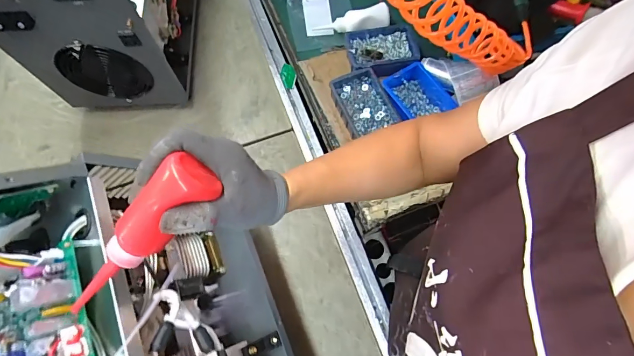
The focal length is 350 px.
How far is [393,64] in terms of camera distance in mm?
730

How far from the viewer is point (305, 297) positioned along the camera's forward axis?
24.39 inches

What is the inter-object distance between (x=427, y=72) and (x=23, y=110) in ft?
2.825

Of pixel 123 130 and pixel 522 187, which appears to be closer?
pixel 522 187

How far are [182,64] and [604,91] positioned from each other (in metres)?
0.730

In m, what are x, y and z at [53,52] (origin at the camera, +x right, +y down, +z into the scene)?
(-0.426, -0.202, 0.563)

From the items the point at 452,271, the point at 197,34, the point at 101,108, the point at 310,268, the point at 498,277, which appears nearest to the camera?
the point at 498,277

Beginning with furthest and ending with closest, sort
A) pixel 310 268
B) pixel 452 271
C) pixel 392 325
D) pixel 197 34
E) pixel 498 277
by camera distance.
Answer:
1. pixel 197 34
2. pixel 310 268
3. pixel 392 325
4. pixel 452 271
5. pixel 498 277

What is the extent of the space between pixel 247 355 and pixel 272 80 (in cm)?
55.1

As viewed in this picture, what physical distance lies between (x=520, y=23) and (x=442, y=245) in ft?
2.012

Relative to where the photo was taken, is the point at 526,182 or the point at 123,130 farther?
the point at 123,130

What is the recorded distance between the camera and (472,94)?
671mm

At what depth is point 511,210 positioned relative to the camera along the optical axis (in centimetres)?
24.7

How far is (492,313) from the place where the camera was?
0.756ft

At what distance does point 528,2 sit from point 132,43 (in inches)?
29.03

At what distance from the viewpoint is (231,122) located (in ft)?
2.427

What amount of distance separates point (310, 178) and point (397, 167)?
0.100m

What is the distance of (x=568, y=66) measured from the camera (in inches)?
9.23

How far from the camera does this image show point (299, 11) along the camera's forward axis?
82.7cm

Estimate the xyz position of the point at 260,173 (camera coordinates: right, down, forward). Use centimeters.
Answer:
(-5.1, -0.4, 31.3)

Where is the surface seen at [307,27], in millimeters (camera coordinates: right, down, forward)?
(-23, -351, 811)

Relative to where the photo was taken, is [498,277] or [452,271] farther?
[452,271]

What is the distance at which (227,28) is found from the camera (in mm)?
818
